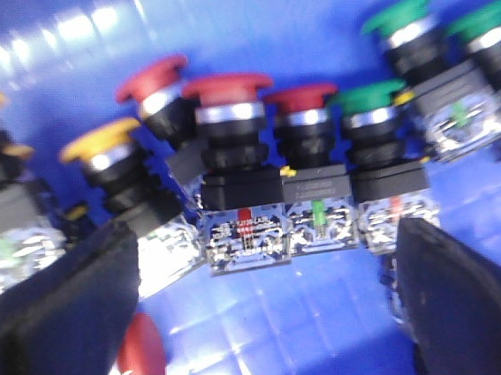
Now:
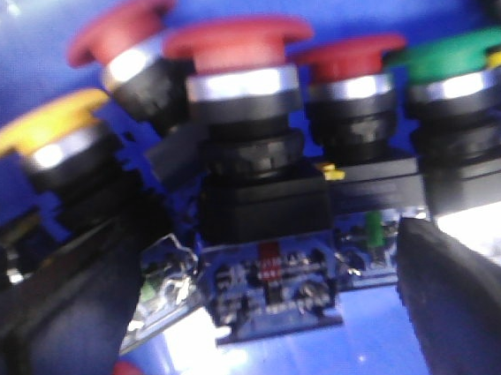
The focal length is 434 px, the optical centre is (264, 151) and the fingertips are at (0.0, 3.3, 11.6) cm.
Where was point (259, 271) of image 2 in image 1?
[238, 228]
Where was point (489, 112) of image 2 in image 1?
[394, 134]
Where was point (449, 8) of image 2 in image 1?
[370, 66]
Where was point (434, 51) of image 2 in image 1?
[355, 94]
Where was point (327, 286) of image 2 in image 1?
[281, 239]
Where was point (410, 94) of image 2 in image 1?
[343, 123]
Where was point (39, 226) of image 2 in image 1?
[85, 214]
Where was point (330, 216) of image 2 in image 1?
[284, 195]
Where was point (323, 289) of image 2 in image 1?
[279, 241]
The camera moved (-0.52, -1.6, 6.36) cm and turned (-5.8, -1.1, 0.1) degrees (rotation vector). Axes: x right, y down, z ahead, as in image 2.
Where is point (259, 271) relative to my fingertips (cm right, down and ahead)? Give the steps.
Same point in image 1: (238, 228)
Lens distortion: small
With the camera's turn undone = (238, 228) rotated by (5.8, 1.1, -0.1) degrees = (247, 183)
Disparity in y = 183 - 271 = -88 px
Pixels from centre = 183 - 151 = 32 px
Depth = (focal length * move down - pixels from centre * move ahead) / disparity = (434 * (-1.6) - 32 * 6.36) / (-88) = (-694.4 - 203.52) / (-88) = -897.92 / (-88) = 10.2 cm
Right of the camera = (x - centre x) * depth / focal length = (259 - 264) * 10.2 / 434 = -0.1 cm
Down from the camera = (y - centre y) * depth / focal length = (271 - 151) * 10.2 / 434 = 2.8 cm
Offset = (right, down, depth) - fingertips = (-0.1, 2.8, 10.2) - (0.0, 3.3, 11.6) = (-0.1, -0.5, -1.4) cm
Between the fingers? yes
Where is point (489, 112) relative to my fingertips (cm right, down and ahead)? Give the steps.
Same point in image 1: (394, 134)
Lens distortion: small
With the camera's turn undone = (394, 134) rotated by (5.8, 1.1, -0.1) degrees = (404, 89)
Disparity in x = 404 - 489 = -85 px
Pixels from centre = 404 - 264 = 140 px
Depth = (focal length * move right - pixels from centre * move ahead) / disparity = (434 * (-0.52) - 140 * 6.36) / (-85) = (-225.68 - 890.4) / (-85) = -1116.08 / (-85) = 13.1 cm
Right of the camera = (x - centre x) * depth / focal length = (489 - 264) * 13.1 / 434 = 6.8 cm
Down from the camera = (y - centre y) * depth / focal length = (112 - 151) * 13.1 / 434 = -1.2 cm
Offset = (right, down, depth) - fingertips = (6.8, -1.2, 13.1) - (0.0, 3.3, 11.6) = (6.8, -4.5, 1.5) cm
Between the fingers? no
